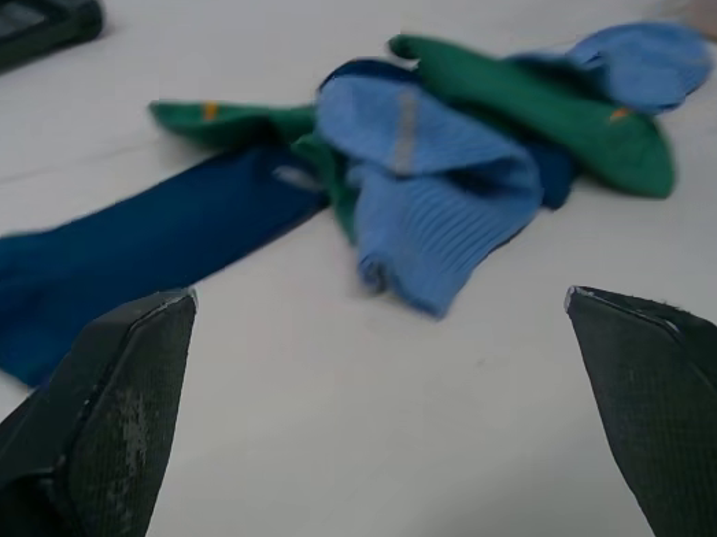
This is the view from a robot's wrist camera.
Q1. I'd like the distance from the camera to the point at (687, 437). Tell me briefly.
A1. 7.1 centimetres from the camera.

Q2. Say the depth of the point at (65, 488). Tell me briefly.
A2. 5.5 centimetres.

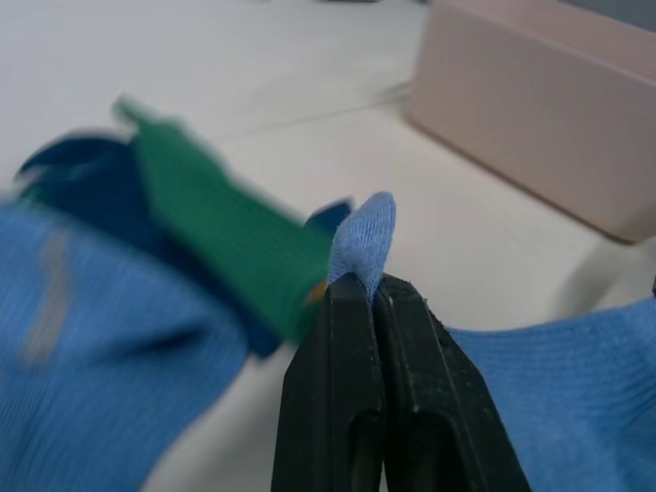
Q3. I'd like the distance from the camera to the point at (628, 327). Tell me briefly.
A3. 13.4 centimetres from the camera.

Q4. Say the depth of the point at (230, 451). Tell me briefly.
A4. 14.3 centimetres.

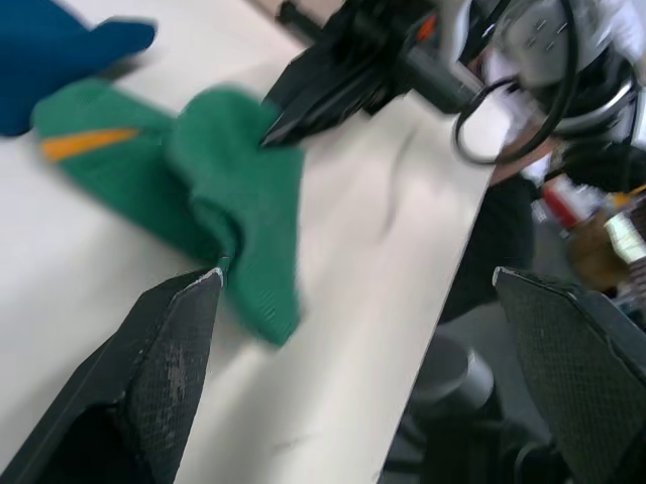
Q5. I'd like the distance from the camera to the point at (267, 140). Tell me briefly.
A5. 15.8 centimetres from the camera.

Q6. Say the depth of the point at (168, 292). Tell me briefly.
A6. 7.4 centimetres.

